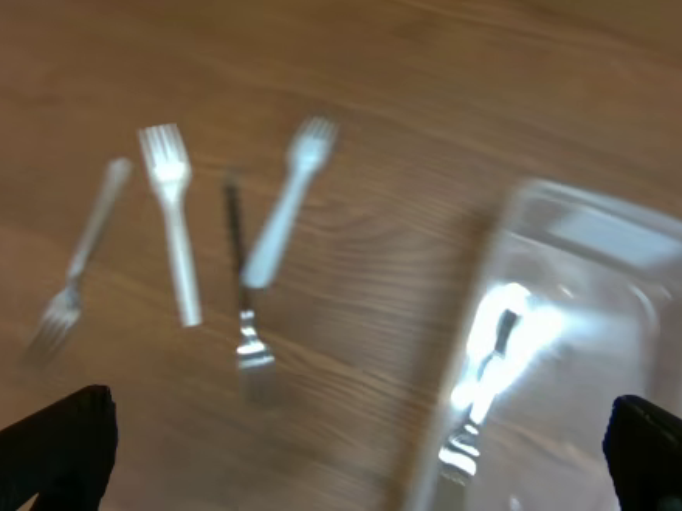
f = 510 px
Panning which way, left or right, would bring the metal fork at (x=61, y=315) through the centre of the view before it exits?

Left.

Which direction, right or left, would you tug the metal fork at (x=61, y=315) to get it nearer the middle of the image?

Right.

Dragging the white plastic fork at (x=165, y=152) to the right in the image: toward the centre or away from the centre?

Toward the centre.

